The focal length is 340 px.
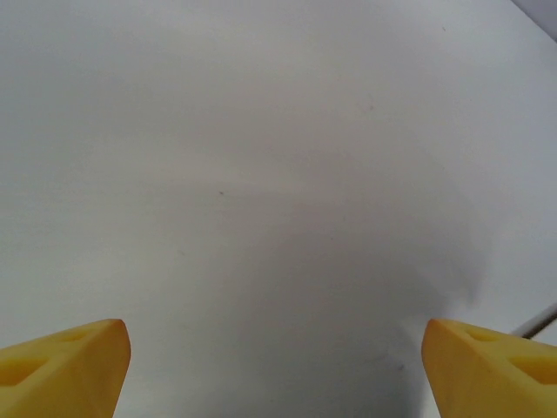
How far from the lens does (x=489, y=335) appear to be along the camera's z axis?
0.261ft

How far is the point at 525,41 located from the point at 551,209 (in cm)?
24.2

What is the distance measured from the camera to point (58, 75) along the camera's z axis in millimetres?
149

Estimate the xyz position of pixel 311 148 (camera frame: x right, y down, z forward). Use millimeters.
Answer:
(24, -41, 230)

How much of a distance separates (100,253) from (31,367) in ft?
0.285

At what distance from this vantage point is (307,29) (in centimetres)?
23.9

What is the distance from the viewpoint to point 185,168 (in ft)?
0.585

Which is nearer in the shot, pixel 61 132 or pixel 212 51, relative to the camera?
pixel 61 132

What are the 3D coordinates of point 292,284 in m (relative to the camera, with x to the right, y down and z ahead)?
(0.011, 0.046, 0.210)

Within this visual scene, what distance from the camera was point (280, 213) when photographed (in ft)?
0.690

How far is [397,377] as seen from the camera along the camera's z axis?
0.838ft

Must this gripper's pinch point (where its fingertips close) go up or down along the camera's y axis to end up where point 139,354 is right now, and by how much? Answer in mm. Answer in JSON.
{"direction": "down", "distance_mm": 33}

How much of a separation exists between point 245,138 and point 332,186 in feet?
0.236

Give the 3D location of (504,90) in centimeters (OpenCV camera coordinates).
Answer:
(28.7, -14.9, 42.3)

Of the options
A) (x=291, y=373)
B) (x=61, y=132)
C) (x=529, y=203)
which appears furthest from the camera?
(x=529, y=203)

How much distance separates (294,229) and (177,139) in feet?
0.289

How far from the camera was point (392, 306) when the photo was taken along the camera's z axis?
261mm

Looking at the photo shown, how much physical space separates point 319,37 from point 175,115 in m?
0.131

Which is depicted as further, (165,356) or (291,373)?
(291,373)

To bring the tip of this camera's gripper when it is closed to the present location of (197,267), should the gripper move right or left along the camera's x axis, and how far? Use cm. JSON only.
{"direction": "left", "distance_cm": 4.2}

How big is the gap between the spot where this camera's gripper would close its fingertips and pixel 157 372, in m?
0.098

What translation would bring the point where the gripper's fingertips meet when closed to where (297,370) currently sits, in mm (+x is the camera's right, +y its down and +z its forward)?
(11, 63, 112)

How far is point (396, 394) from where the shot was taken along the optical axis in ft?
0.830

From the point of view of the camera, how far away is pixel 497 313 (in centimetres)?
35.5

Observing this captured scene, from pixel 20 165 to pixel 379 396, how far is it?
258 mm

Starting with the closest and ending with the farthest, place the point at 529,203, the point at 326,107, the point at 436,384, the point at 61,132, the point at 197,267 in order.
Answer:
the point at 436,384 < the point at 61,132 < the point at 197,267 < the point at 326,107 < the point at 529,203
